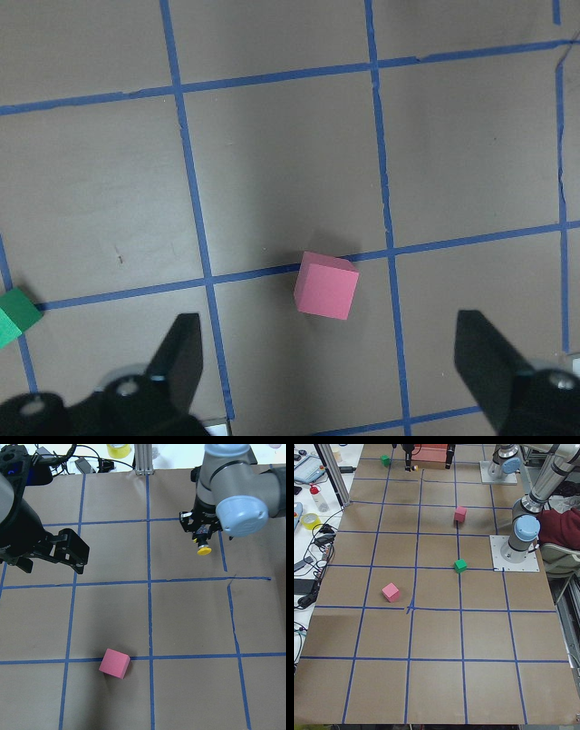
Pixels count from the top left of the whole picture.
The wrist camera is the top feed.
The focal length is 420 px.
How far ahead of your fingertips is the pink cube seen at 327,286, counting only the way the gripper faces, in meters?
0.311m
